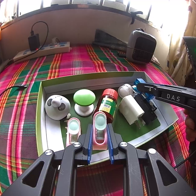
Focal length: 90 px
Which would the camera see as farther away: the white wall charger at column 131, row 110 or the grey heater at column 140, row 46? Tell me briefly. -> I think the grey heater.
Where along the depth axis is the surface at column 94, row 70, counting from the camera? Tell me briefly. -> About 24.6 cm.
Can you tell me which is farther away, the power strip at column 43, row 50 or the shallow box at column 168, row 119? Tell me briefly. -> The power strip lies farther out.
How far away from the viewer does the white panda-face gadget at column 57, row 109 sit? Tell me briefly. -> I'd say 13.2 cm.
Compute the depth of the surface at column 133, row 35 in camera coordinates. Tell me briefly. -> Maybe 25.4 cm.
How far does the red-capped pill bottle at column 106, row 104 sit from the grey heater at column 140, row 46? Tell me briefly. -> That's roughly 27.8 cm.
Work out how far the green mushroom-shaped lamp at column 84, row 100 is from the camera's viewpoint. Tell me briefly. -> Somewhere near 13.5 cm.
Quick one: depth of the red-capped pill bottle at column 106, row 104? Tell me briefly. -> It's roughly 13.4 cm from the lens.
